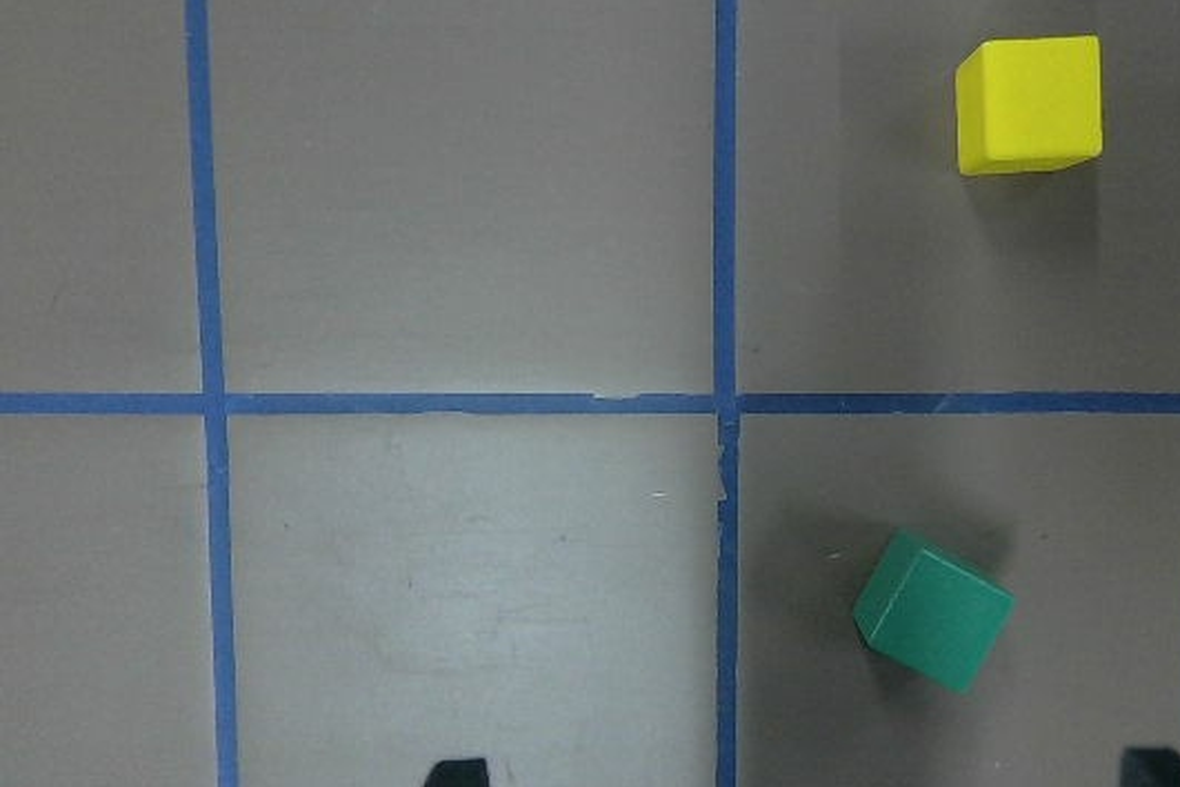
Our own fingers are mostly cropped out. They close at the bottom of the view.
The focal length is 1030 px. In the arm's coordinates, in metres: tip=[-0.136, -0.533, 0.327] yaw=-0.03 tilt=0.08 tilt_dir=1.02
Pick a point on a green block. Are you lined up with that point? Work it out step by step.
Green block: pixel (930, 612)
Spot straight below the gripper: (721, 496)
Error right in the image ≈ 0.088 m
Error up in the image ≈ -0.046 m
Image right, in the arm's axes = (cos(yaw), sin(yaw)) = (cos(-0.03), sin(-0.03)) = (1.000, -0.030)
Image up, in the arm's axes = (-sin(yaw), cos(yaw)) = (0.030, 1.000)
Move = error right × image right + error up × image up = 0.088 × (1.000, -0.030) + (-0.046) × (0.030, 1.000) = (0.087, -0.049) m
Target = tip + move = (-0.136, -0.533) + (0.087, -0.049) = (-0.049, -0.582) m
Length of the move = √(0.087² + (-0.049)²) = 0.100 m
Lined up (within 0.02 m)? 0.100 ≥ 0.02, so no
